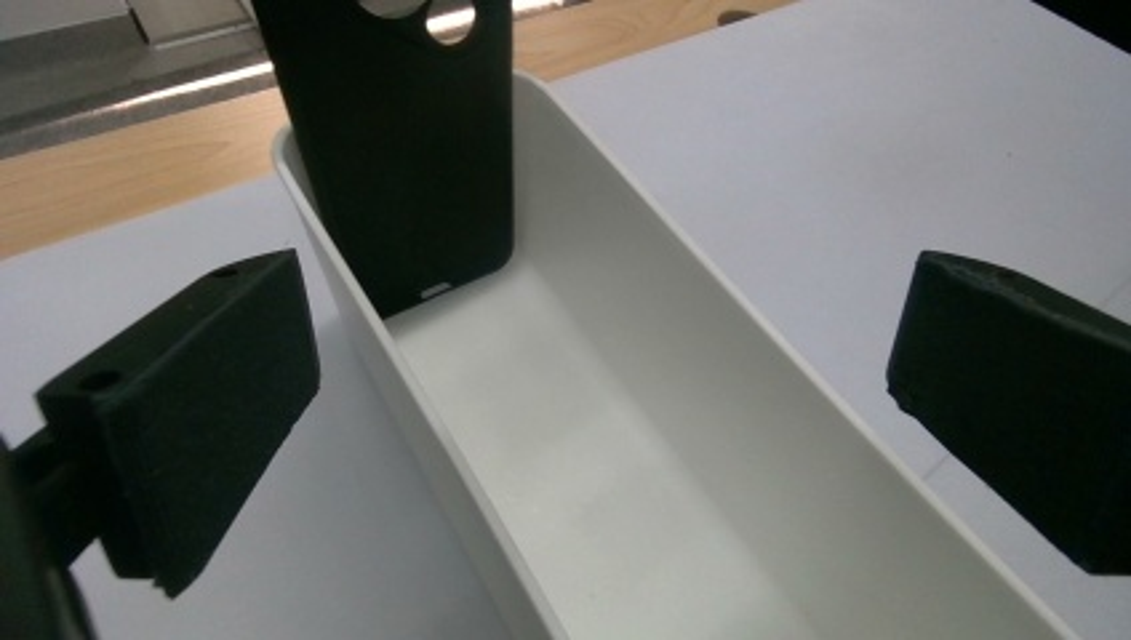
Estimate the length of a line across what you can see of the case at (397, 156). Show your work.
Real size ~ 7.8 cm
Edge pixels: (302, 158), (510, 155)
Size in the image = sqrt((510 - 302)**2 + (158 - 155)**2) = 208 px
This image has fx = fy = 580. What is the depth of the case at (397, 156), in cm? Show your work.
Depth = focal length * real size / size in the image = 580 * 7.8 / 208 = 21.8 cm
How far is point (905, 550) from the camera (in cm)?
15.0
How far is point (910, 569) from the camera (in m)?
0.151
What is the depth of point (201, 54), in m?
1.392
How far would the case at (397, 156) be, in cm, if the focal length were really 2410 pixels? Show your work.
Depth = focal length * real size / size in the image = 2410 * 7.8 / 208 = 90.4 cm
